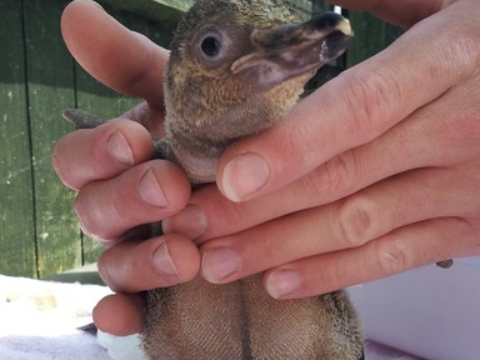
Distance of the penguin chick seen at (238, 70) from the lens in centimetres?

29.1 cm

